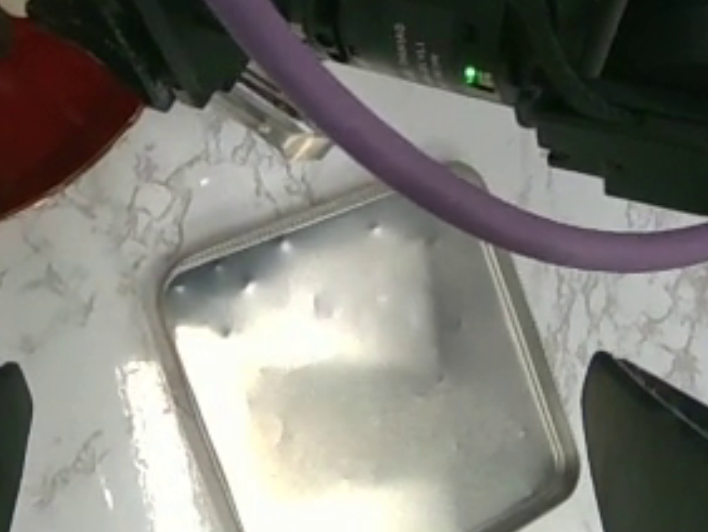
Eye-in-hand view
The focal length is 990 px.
What's the distance between the surface at [81, 530] and the grey square tray at [360, 412]?
[A] 28 centimeters
[B] 14 centimeters
[C] 7 centimeters
[D] 3 centimeters
Answer: B
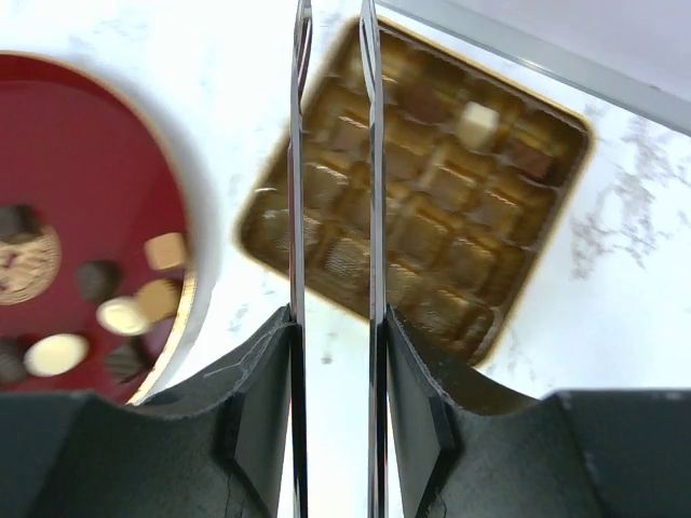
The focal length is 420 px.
What's the distance between the surface at [531, 121] and the gold tray at [432, 269]?
[A] 17 centimeters
[B] 12 centimeters
[C] 24 centimeters
[D] 9 centimeters
Answer: B
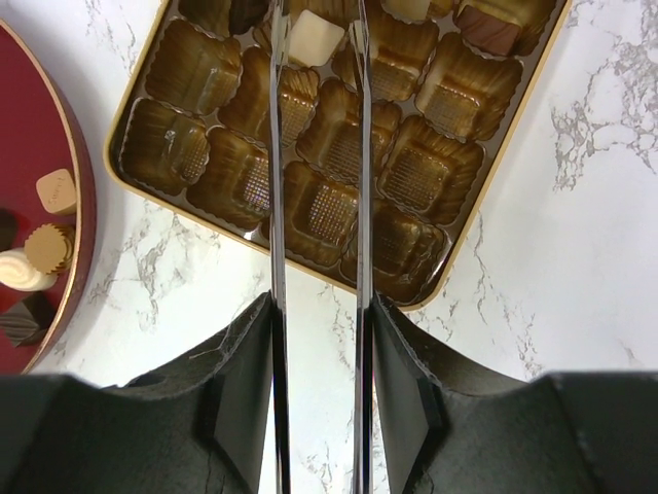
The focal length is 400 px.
What's the distance between the cream chocolate at [314, 37] and the brown cell tray at [298, 154]?
[A] 7 centimeters
[B] 33 centimeters
[C] 69 centimeters
[D] 16 centimeters
Answer: A
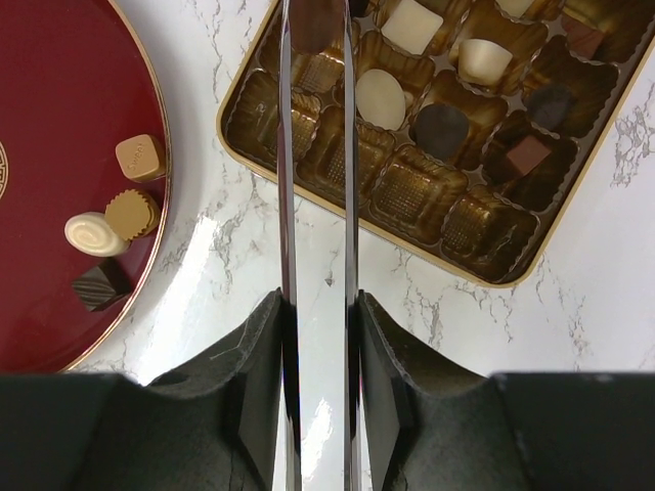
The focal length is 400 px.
What's the distance between the gold tray at [409, 188] and the red dish at [51, 123]?
[A] 33 centimeters
[B] 23 centimeters
Answer: B
